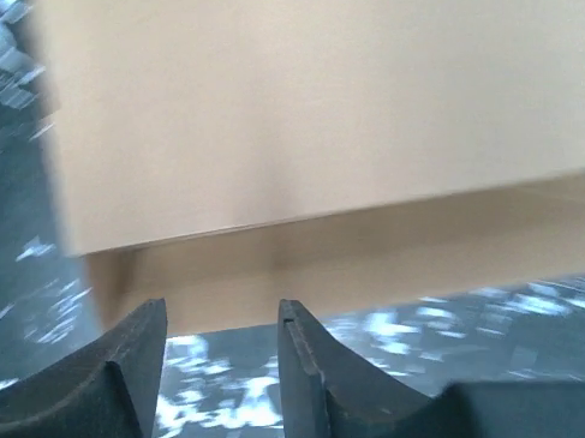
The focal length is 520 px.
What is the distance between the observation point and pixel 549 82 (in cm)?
22.4

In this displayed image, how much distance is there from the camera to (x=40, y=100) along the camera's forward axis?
276 millimetres

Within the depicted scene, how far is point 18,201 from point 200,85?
13.4 centimetres

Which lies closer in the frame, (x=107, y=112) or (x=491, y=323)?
(x=107, y=112)

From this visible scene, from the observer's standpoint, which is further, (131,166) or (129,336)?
(131,166)

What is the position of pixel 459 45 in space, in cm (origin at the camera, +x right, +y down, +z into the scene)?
(6.7, -7.0, 22.2)

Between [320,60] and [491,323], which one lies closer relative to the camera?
[320,60]

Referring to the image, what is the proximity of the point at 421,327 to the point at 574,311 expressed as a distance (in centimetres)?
8.2

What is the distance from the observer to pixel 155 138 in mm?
216

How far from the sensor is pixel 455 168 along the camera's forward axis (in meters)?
0.222

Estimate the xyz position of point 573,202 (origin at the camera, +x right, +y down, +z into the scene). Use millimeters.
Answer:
(144, -8, 282)

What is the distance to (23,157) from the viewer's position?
275mm

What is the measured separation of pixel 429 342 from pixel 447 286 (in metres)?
0.034

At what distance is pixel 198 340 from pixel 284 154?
121mm

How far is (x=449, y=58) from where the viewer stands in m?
0.222

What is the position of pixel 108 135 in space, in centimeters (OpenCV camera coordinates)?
(-7.7, -3.5, 21.5)

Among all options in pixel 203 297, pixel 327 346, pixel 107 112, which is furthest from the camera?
pixel 203 297

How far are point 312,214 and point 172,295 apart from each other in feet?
0.323

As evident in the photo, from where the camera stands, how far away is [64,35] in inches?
8.43

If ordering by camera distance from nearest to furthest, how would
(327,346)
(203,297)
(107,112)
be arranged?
(327,346), (107,112), (203,297)

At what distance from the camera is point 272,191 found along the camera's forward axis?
0.218 m

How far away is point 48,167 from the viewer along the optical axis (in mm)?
276

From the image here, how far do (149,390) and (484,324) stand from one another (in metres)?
0.218
